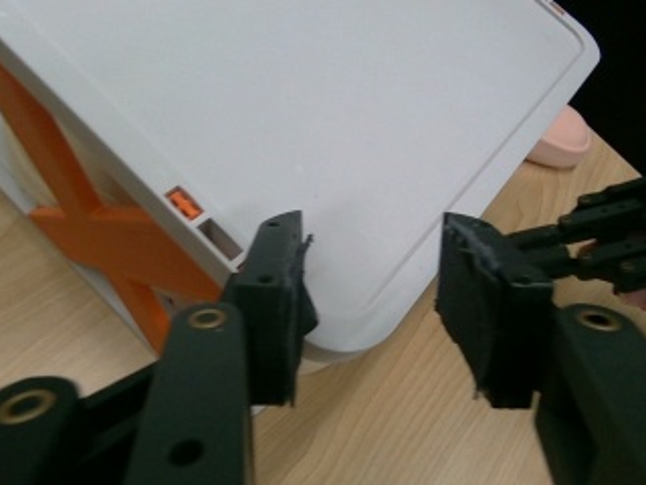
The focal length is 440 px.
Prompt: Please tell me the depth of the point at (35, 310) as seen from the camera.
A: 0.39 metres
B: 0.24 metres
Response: B

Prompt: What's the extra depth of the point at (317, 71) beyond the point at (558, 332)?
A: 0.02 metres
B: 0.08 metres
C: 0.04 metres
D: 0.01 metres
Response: B

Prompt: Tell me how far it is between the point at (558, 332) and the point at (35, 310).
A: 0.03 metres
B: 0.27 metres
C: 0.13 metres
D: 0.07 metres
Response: B

